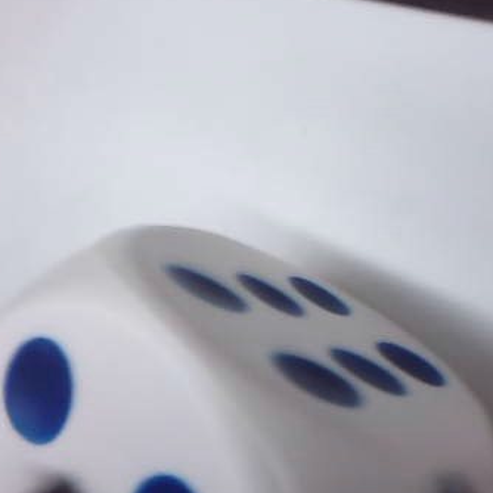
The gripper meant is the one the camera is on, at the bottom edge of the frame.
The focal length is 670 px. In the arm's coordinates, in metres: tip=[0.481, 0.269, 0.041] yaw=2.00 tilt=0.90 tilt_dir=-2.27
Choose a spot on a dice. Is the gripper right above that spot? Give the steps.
Dice: pixel (204, 418)
Going straight down, the gripper lands at: (252, 484)
Error right in the picture: about 0.000 m
Error up in the picture: about 0.010 m
Picture right, in the arm's axes = (cos(yaw), sin(yaw)) = (cos(2.00), sin(2.00)) = (-0.416, 0.909)
Picture up, in the arm's axes = (-sin(yaw), cos(yaw)) = (-0.909, -0.416)
Move = error right * picture right + error up * picture up = 0.000 * (-0.416, 0.909) + 0.010 * (-0.909, -0.416) = (-0.009, -0.004) m
Goal = tip + move = (0.481, 0.269) + (-0.009, -0.004) = (0.472, 0.265) m
Distance to move = sqrt((-0.009)^2 + (-0.004)^2) = 0.010 m
Lined up (within 0.02 m)? 0.010 < 0.02, so yes
